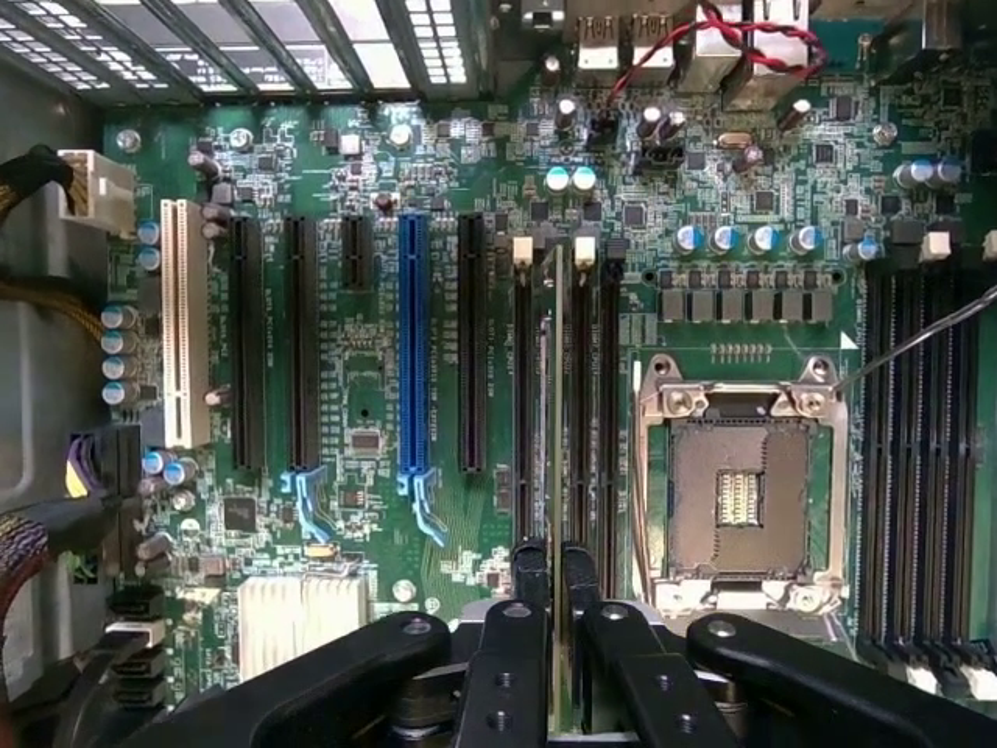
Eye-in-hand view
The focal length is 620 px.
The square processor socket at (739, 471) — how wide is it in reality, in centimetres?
4.7 centimetres.
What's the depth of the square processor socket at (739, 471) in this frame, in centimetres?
21.8 centimetres.
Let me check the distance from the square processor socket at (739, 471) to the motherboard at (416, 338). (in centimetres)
12.3 centimetres.
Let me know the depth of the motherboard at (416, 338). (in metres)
0.215 metres.
